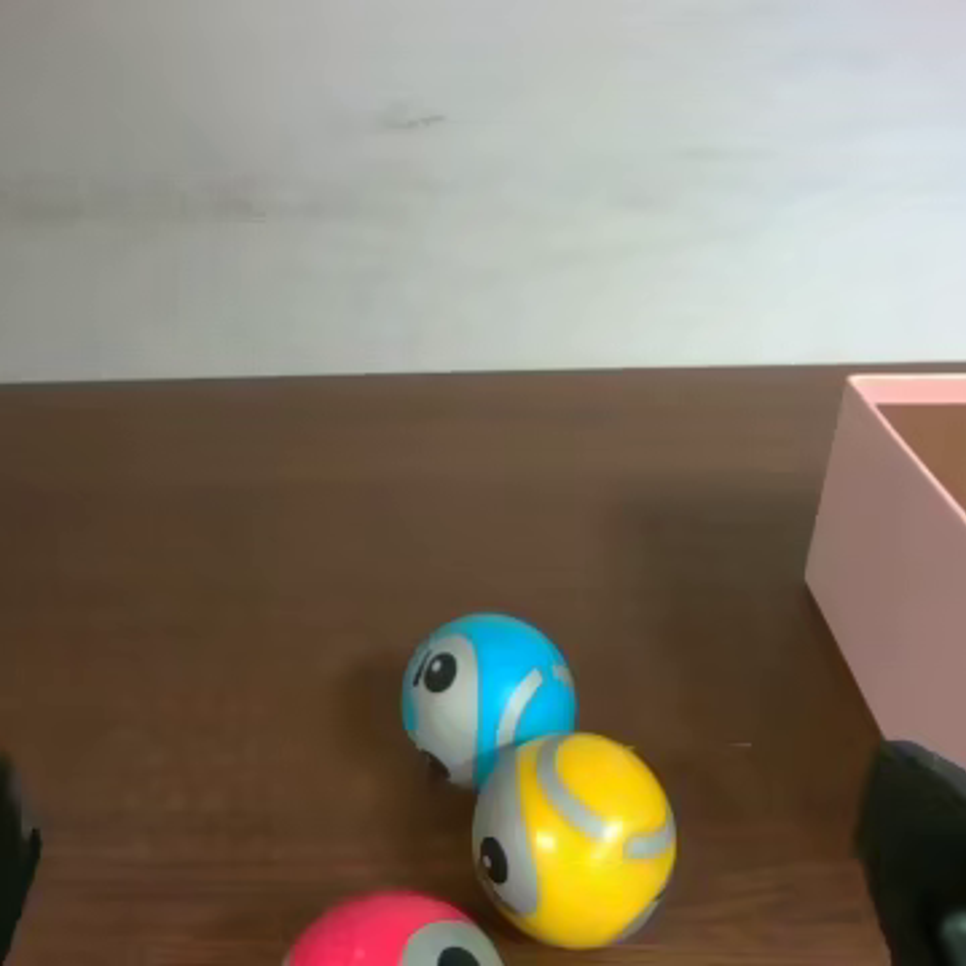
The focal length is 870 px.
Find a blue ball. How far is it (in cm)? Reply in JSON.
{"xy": [489, 688], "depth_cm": 27.6}
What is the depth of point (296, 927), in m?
0.263
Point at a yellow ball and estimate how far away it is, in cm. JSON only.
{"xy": [572, 814], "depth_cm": 23.2}
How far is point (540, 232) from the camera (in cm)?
58.0
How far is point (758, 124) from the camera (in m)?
0.547
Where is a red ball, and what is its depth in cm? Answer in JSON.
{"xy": [387, 927], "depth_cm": 20.3}
